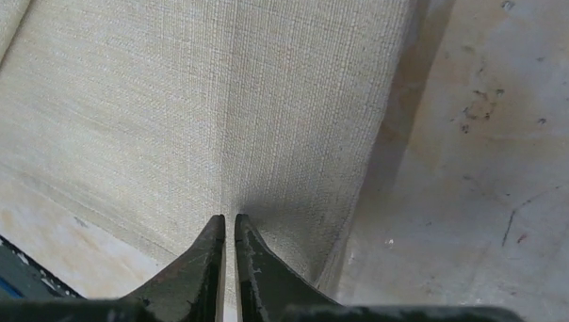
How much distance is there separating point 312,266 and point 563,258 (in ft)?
0.232

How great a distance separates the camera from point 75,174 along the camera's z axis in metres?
0.196

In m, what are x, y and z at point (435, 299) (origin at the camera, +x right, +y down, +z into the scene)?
(0.046, 0.043, 0.130)

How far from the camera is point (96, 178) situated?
0.188 m

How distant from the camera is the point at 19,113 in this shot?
198 mm

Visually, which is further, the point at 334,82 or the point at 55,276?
the point at 55,276

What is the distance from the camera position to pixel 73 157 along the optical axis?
0.190 meters

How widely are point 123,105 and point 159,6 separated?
4.7 cm

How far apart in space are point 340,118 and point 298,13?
1.19 inches

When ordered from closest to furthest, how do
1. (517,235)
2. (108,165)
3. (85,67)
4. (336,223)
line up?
(517,235) < (336,223) < (85,67) < (108,165)

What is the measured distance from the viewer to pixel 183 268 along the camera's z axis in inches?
3.57

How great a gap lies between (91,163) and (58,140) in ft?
0.077

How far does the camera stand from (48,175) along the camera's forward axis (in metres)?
0.209

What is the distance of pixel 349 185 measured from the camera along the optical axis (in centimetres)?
12.3

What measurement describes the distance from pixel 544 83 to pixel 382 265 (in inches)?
2.71

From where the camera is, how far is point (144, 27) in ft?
0.443

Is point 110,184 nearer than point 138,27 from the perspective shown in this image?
No

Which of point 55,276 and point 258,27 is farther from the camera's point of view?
point 55,276

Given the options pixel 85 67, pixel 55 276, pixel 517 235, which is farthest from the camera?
pixel 55 276

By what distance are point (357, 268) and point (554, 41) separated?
84mm

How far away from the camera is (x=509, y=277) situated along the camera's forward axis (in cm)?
11.5

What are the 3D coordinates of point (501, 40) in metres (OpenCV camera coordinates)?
(0.046, -0.026, 0.092)

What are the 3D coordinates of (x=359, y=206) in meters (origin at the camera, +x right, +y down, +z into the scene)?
(0.022, 0.014, 0.127)
